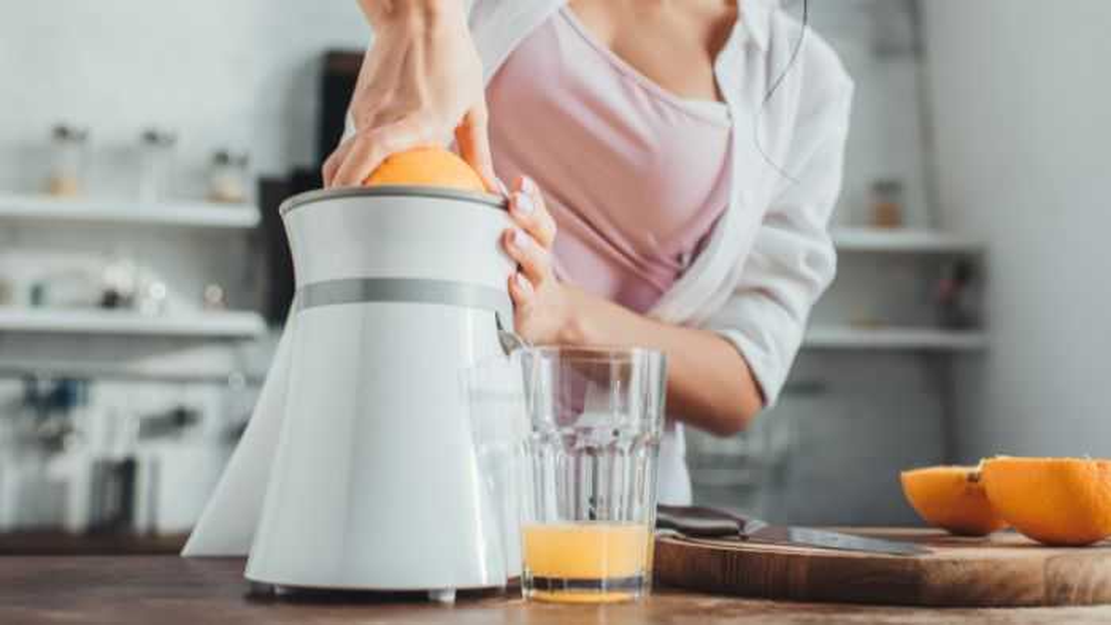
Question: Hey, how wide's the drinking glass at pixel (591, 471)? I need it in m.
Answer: approximately 0.077 m

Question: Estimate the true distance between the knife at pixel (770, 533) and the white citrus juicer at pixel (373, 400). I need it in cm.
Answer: approximately 30.2 cm

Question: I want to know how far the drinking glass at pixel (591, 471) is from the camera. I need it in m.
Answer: approximately 1.023 m

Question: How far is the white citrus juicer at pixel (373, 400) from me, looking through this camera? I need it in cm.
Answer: approximately 100.9 cm

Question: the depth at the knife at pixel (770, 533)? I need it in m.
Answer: approximately 1.153 m

